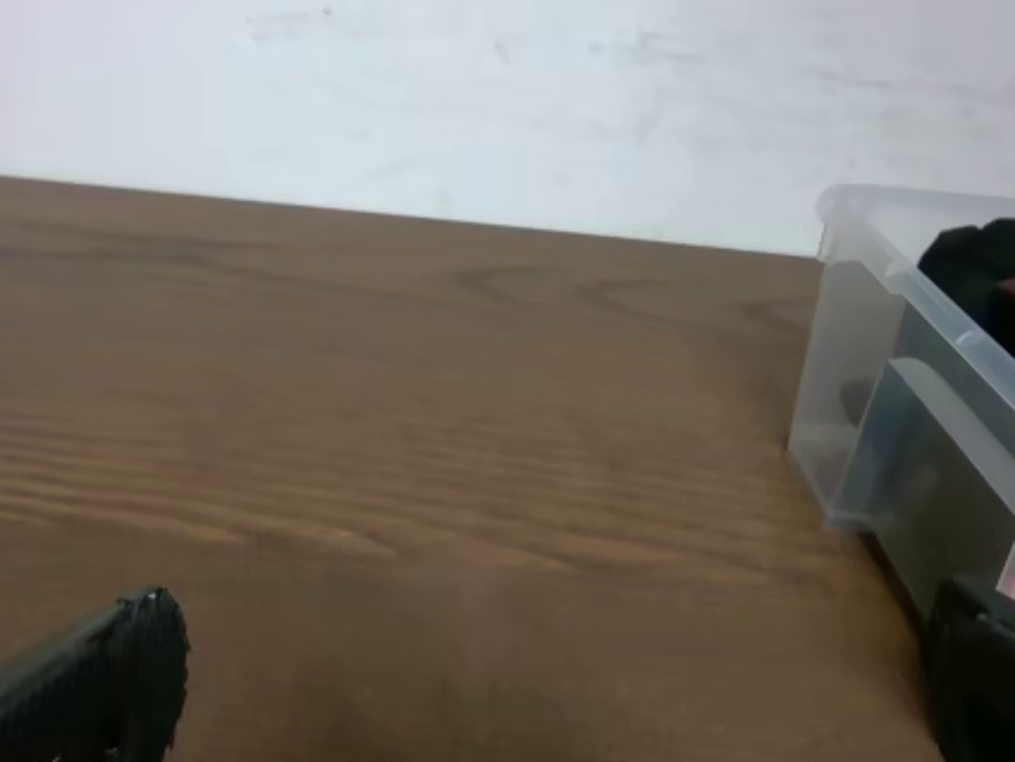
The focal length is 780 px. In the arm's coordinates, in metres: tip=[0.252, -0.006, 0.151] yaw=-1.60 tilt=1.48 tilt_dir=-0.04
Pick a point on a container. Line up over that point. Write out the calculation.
Container: pixel (949, 457)
Where the gripper would land: below the image
Gap right in the image ≈ 0.158 m
Gap up in the image ≈ 0.153 m
Image right, in the arm's axes = (cos(yaw), sin(yaw)) = (cos(-1.60), sin(-1.60)) = (-0.029, -1.000)
Image up, in the arm's axes = (-sin(yaw), cos(yaw)) = (1.000, -0.029)
Move = gap right × image right + gap up × image up = 0.158 × (-0.029, -1.000) + 0.153 × (1.000, -0.029) = (0.148, -0.162) m
New position = tip + move = (0.252, -0.006) + (0.148, -0.162) = (0.400, -0.168) m
Distance to move = √(0.148² + (-0.162)²) = 0.219 m
Lined up before the move (within 0.02 m)? 0.219 ≥ 0.02, so no
